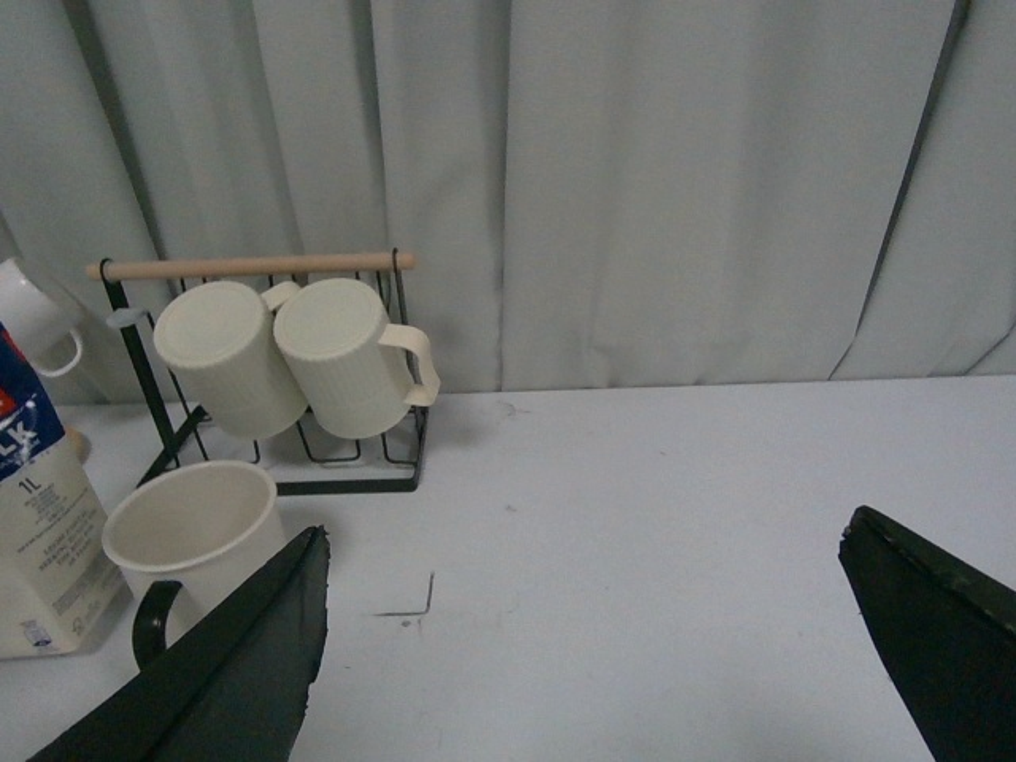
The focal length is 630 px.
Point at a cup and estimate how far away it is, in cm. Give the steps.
Position in the image: (213, 332)
Opposite edges: (214, 283), (242, 435)
Size in the image = √((242 − 214)² + (435 − 283)²) = 155 px
True size ≈ 11.0 cm
Distance = focal length × true size ÷ size in the image = 630 × 11.0 ÷ 155 = 44.7 cm
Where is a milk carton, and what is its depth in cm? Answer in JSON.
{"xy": [57, 578], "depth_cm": 35.3}
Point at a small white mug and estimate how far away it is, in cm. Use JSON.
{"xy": [199, 527], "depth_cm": 41.4}
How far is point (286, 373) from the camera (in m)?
0.447
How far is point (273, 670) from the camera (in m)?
0.080
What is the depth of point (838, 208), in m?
0.505
